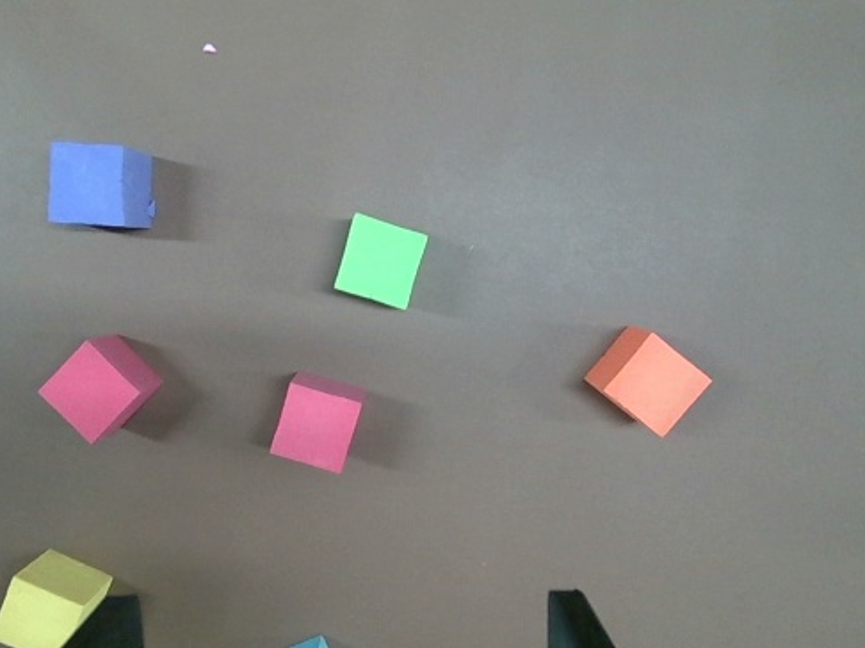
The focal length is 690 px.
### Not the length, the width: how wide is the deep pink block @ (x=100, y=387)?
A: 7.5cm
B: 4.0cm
A

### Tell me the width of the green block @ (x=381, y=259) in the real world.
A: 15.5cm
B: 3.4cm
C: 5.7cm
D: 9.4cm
C

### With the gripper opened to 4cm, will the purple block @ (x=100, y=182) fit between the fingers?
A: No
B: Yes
A

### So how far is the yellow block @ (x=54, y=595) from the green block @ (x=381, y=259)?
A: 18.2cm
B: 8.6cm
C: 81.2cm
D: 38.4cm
D

